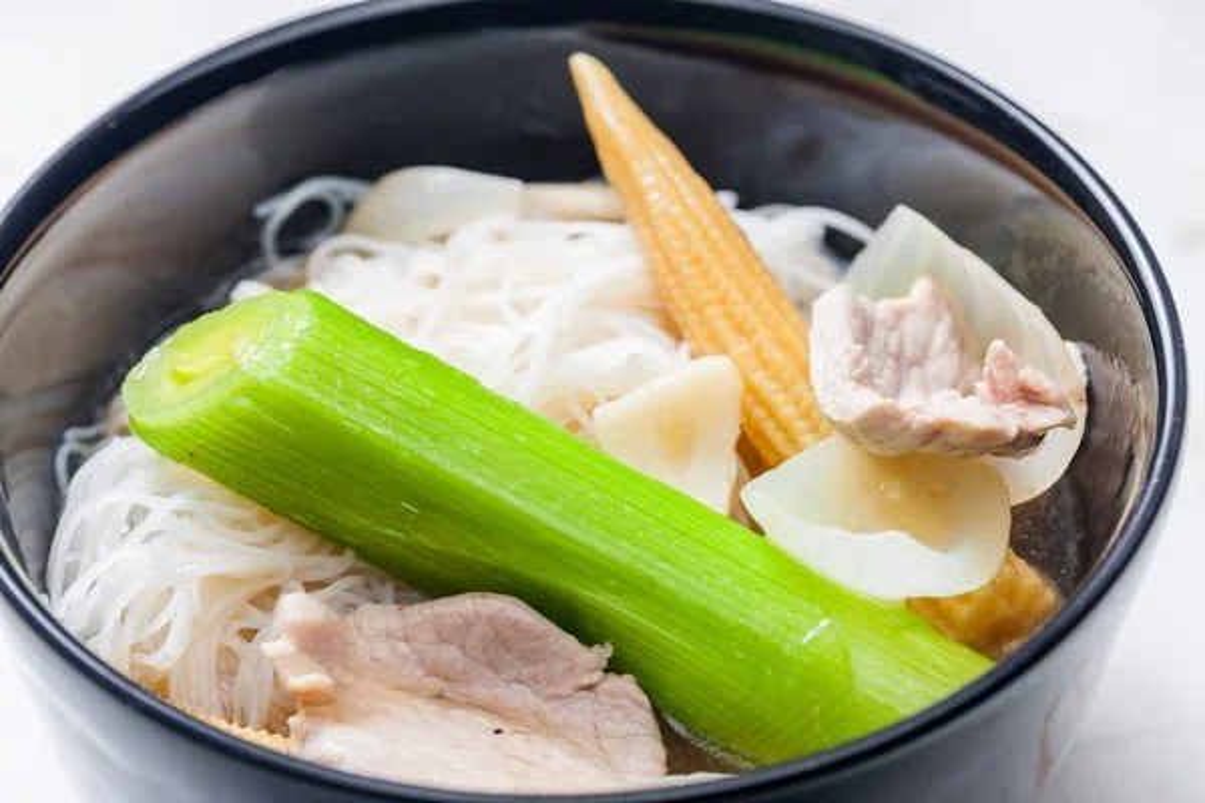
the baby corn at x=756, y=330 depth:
31.3 cm.
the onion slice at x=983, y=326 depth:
31.3 cm.
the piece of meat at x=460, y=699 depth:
28.3 cm.
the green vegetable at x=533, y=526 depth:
28.3 cm.
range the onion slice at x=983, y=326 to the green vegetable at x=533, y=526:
6.7 cm.
